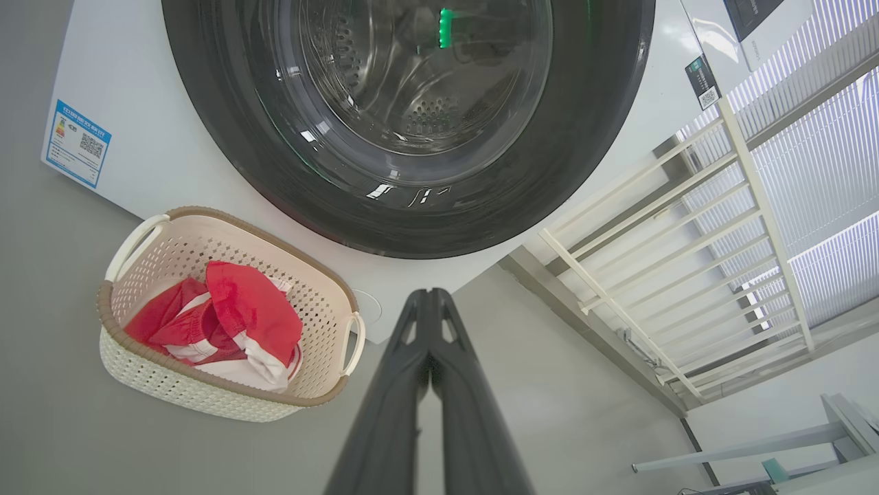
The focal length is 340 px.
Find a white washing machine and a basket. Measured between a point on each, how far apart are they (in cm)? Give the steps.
White washing machine: at (392, 128), depth ≈ 45.5 cm
Basket: at (193, 236), depth ≈ 44.7 cm
Offset in the image plane ≈ 30.4 cm
Depth offset = 45.5 − 44.7 = 0.8 cm
Straight-line distance = √(offset in the image plane² + depth offset²) = √(30.4² + 0.8²) = 30.4 cm
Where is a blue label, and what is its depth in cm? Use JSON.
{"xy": [77, 136], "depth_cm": 40.9}
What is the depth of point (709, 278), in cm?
169.5
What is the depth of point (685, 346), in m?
2.047
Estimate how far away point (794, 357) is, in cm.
204.8
